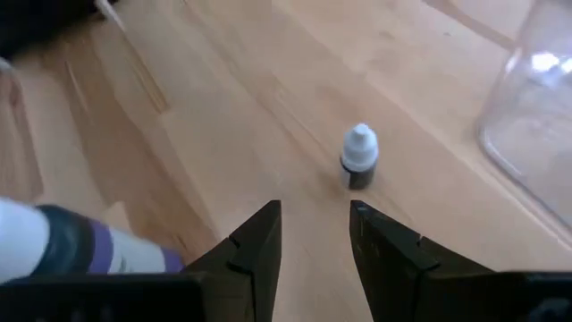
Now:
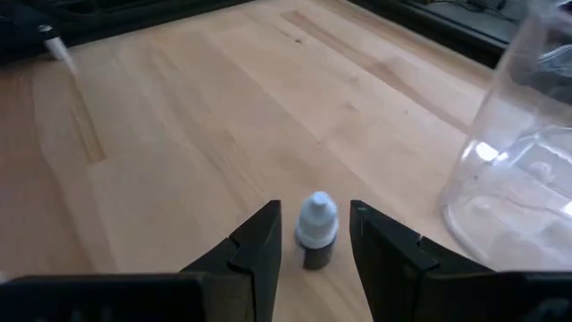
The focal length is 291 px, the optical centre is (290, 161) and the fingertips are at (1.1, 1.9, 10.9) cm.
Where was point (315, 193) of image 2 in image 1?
[357, 125]
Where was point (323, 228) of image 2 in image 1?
[365, 154]
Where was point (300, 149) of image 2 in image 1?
[342, 85]
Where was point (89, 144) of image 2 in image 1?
[153, 95]
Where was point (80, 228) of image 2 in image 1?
[168, 170]
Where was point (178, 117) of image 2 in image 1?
[225, 64]
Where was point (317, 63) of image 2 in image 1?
out of view
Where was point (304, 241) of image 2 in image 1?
[348, 166]
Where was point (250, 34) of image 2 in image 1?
out of view
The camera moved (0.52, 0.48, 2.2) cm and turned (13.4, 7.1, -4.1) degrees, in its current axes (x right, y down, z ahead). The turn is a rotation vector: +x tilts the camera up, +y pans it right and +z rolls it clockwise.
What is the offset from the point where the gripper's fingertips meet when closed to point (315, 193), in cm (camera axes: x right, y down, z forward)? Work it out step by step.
Same point in image 1: (357, 125)
Lens distortion: small
Without the rotation = (357, 125) rotated by (-13.4, -7.1, 4.1) degrees = (320, 197)
Parallax in x = 320 - 315 = 5 px, too small to triangulate
Depth ≈ 11.1 cm
Right of the camera = (x - centre x) · depth / focal length = (315 - 290) · 11.1 / 291 = 1.0 cm
Down from the camera = (y - centre y) · depth / focal length = (193 - 161) · 11.1 / 291 = 1.2 cm
Offset = (right, down, depth) - fingertips = (1.0, 1.2, 11.1) - (1.1, 1.9, 10.9) = (-0.1, -0.7, 0.2) cm
Between the fingers? yes
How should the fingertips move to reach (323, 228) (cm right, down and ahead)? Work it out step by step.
Same point in image 1: (365, 154)
Lens distortion: small
Without the rotation = (365, 154) rotated by (-13.4, -7.1, 4.1) degrees = (327, 226)
Parallax in x = 327 - 323 = 4 px, too small to triangulate
Depth ≈ 11.1 cm
Right of the camera = (x - centre x) · depth / focal length = (323 - 290) · 11.1 / 291 = 1.3 cm
Down from the camera = (y - centre y) · depth / focal length = (228 - 161) · 11.1 / 291 = 2.6 cm
Offset = (right, down, depth) - fingertips = (1.3, 2.6, 11.1) - (1.1, 1.9, 10.9) = (0.2, 0.7, 0.2) cm
Between the fingers? yes
